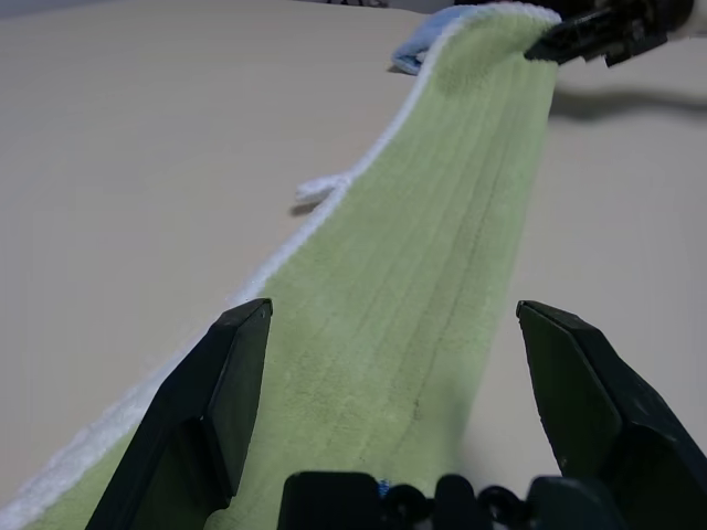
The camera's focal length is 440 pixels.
How much distance separates the camera from point column 180, row 24, in centimetres? Number only. 67.6
So how much further back is point column 217, row 76 than point column 445, row 446, then, in centimetres? Number only. 33.8
Estimate depth: point column 303, row 244. Give it in centimetres. Number only. 25.1
Point column 334, row 373 — depth, in centimetres? Number only. 18.4
What's the camera depth reading for point column 250, row 239, in centimetres? Number only. 26.9
camera to point column 18, row 421 distance pls
Give it in centimetres. Number only. 17.8
